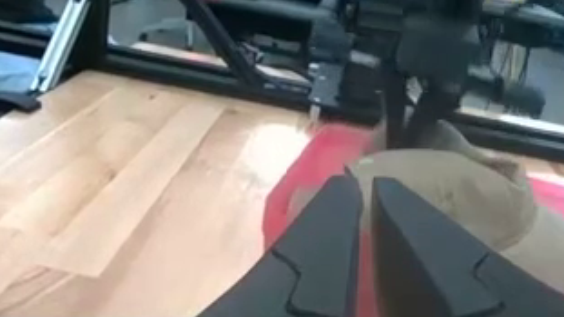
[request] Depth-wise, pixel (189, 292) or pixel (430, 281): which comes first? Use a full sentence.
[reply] In the comparison between pixel (189, 292) and pixel (430, 281), the closer to the camera is pixel (430, 281).
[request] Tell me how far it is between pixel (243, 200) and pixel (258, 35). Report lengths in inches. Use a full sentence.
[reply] Measured point to point, pixel (243, 200) and pixel (258, 35) are 26.5 in apart.
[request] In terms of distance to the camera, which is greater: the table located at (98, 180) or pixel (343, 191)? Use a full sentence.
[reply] Between pixel (343, 191) and the table located at (98, 180), the one that lies farther from the camera is the table located at (98, 180).
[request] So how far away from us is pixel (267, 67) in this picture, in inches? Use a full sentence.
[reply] Pixel (267, 67) is at a depth of 34.6 in.
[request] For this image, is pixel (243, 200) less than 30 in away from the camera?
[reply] Yes
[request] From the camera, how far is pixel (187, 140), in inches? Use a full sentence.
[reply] The estimated depth of pixel (187, 140) from the camera is 24.7 in.
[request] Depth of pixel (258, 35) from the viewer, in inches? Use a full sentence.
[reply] Pixel (258, 35) is at a depth of 45.0 in.
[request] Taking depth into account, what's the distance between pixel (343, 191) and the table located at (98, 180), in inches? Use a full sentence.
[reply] A straight line from pixel (343, 191) to the table located at (98, 180) would be 18.0 in long.
